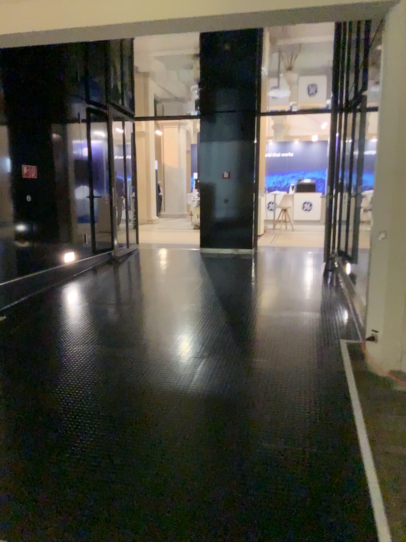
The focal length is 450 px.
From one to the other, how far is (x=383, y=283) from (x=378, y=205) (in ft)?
2.21

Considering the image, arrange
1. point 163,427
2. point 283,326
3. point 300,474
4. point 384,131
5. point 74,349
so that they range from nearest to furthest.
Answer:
point 300,474 < point 163,427 < point 384,131 < point 74,349 < point 283,326

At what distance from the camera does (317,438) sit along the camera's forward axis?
2.69m

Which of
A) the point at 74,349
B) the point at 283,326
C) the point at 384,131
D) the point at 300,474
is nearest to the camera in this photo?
the point at 300,474

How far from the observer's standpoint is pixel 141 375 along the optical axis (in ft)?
11.7

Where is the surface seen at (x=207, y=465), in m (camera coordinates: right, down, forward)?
(0.03, 1.10, 2.44)

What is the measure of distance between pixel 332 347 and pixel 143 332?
1805mm

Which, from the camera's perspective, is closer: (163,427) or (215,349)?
(163,427)

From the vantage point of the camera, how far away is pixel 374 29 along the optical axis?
369cm

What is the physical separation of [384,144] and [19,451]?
3506mm

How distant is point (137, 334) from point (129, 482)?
2.13 meters

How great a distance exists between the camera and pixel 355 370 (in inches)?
151

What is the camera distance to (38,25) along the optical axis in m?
4.09

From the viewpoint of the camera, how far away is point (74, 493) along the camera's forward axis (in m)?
2.26

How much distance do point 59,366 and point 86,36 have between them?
2967mm

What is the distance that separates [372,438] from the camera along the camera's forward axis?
9.37 feet

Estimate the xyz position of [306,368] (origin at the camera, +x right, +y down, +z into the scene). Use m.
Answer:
(0.85, 0.84, 3.63)

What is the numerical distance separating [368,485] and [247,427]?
759 mm

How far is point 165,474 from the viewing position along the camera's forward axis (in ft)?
7.77

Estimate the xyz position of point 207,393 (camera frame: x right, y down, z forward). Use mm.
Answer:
(37, 933, 3229)

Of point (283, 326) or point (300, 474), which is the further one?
point (283, 326)

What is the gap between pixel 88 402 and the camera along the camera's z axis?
10.2 feet

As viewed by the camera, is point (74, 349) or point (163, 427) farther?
point (74, 349)
